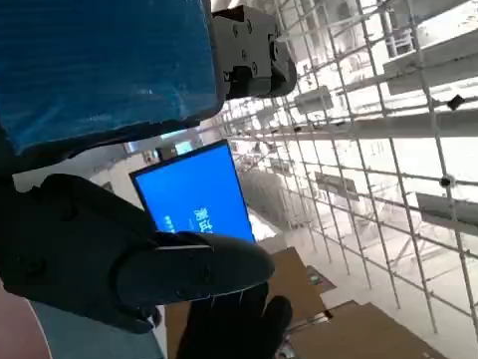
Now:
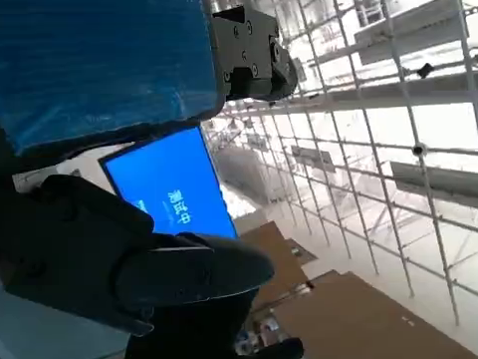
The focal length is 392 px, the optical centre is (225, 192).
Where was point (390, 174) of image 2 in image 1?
[416, 205]
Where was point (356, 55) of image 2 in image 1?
[384, 84]
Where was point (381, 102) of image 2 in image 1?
[409, 132]
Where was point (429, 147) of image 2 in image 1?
[458, 179]
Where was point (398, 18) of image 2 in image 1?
[429, 50]
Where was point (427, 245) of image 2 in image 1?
[453, 280]
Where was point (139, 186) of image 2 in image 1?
[168, 202]
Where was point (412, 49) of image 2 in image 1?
[443, 81]
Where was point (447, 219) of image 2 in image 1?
[475, 255]
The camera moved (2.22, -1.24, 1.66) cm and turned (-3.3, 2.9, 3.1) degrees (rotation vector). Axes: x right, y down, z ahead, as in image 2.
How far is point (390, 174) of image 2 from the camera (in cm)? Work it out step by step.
In image 1: (416, 205)
Lens distortion: small
With the camera's turn undone = (416, 205) rotated by (3.3, -2.9, -3.1) degrees = (392, 173)
Shift in x = 392 - 390 = 2 px, too small to triangulate
Estimated depth: about 376.3 cm
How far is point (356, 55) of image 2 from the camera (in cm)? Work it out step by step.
In image 1: (384, 84)
Lens distortion: small
With the camera's turn undone = (384, 84) rotated by (3.3, -2.9, -3.1) degrees = (357, 54)
Shift in x = 357 - 356 = 1 px, too small to triangulate
Estimated depth: about 353.0 cm
